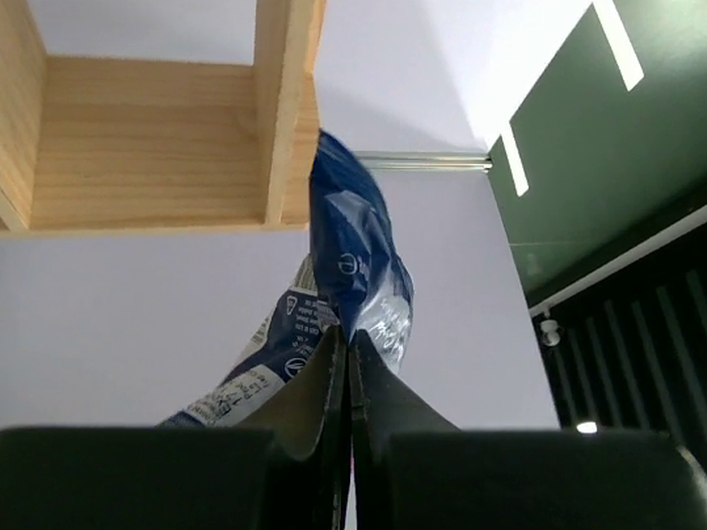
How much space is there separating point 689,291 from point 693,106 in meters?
0.786

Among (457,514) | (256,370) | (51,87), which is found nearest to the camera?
(457,514)

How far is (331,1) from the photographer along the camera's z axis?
2.261ft

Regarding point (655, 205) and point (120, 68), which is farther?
point (655, 205)

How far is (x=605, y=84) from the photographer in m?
1.245

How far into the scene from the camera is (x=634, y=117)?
1.364m

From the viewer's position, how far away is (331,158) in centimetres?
15.2

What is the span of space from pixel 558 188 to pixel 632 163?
0.740ft

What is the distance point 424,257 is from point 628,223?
4.448 ft

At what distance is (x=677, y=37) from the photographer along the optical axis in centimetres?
113.5

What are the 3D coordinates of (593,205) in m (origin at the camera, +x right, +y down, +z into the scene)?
(0.840, -0.208, 1.780)

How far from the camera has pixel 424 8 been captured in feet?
2.366

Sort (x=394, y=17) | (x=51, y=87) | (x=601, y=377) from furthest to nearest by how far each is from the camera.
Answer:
(x=601, y=377) > (x=394, y=17) > (x=51, y=87)

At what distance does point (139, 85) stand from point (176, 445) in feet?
1.835

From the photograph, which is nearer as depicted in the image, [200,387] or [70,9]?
[70,9]

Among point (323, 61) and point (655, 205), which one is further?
point (655, 205)

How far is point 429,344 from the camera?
2.964 feet

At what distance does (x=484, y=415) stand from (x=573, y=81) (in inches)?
32.94

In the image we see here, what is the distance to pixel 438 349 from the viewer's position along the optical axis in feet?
2.960

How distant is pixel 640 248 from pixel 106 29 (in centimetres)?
192.7

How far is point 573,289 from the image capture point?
7.636 ft

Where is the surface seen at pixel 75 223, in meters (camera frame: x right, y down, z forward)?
(-0.242, -0.036, 0.445)

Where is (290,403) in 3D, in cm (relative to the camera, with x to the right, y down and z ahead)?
(-1.1, 2.5, 9.1)
